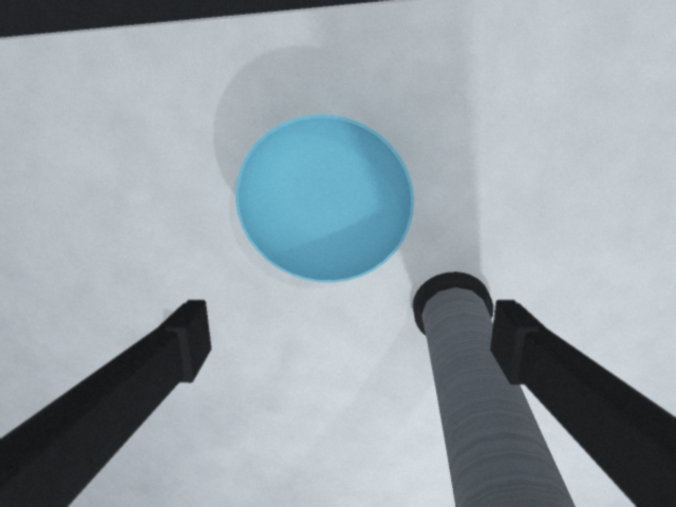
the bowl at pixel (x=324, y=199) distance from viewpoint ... 45cm
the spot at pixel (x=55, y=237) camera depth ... 49cm
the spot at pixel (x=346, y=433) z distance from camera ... 62cm
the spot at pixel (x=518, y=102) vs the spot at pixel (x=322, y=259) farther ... the spot at pixel (x=322, y=259)
